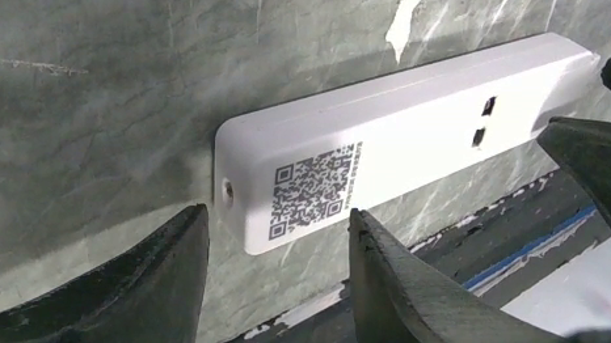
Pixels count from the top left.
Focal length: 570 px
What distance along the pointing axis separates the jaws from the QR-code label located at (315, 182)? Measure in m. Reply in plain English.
The approach depth from the fingertips to the QR-code label located at (315, 182) is about 0.010 meters.
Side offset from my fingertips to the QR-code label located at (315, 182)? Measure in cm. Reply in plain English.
Seen from the wrist camera, the QR-code label located at (315, 182) is offset from the fingertips by 1.0 centimeters to the right.
